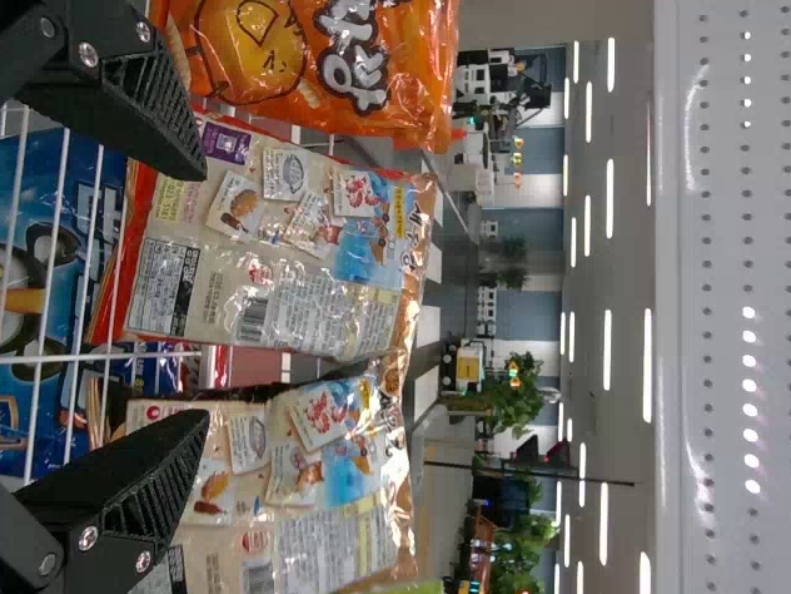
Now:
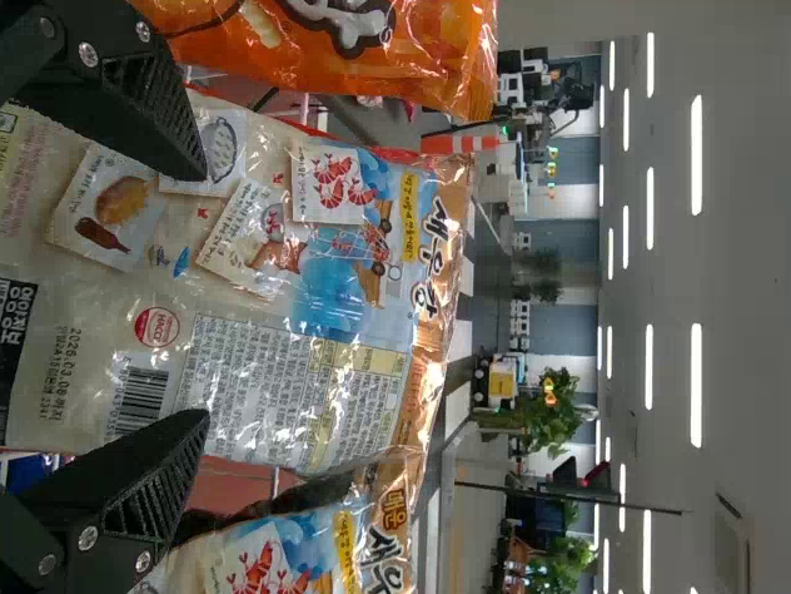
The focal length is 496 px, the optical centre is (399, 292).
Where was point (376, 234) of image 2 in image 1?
[380, 223]
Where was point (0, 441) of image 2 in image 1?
[181, 334]
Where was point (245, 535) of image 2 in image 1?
[311, 390]
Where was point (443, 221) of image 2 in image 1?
[419, 215]
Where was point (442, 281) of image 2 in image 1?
[418, 251]
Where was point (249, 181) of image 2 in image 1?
[310, 192]
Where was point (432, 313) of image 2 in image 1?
[412, 270]
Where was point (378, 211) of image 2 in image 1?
[381, 209]
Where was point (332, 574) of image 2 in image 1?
[359, 410]
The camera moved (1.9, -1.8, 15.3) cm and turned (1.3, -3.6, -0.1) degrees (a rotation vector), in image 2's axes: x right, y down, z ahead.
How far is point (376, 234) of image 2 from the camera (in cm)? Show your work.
Match in image 1: (380, 223)
Lens distortion: small
Corrected for the turn = (380, 223) rotated by (-1.3, 3.6, 0.1) degrees = (411, 234)
Shift in x = 411 − 376 = 35 px
Pixels from centre = 411 − 399 = 12 px
Depth = (focal length × move right − pixels from centre × move ahead) ÷ shift = (496 × 1.9 − 12 × 15.3) ÷ 35 = (942.4 − 183.6) ÷ 35 = 758.8 ÷ 35 = 21.7 cm
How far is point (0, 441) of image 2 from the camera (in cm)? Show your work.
Match in image 1: (181, 334)
Lens distortion: small
Corrected for the turn = (181, 334) rotated by (-1.3, 3.6, 0.1) degrees = (217, 344)
Shift in x = 217 − 0 = 217 px
Pixels from centre = 217 − 399 = -182 px
Depth = (focal length × move right − pixels from centre × move ahead) ÷ shift = (496 × 1.9 − (-182) × 15.3) ÷ 217 = (942.4 − (-2784.6)) ÷ 217 = 3727 ÷ 217 = 17.2 cm
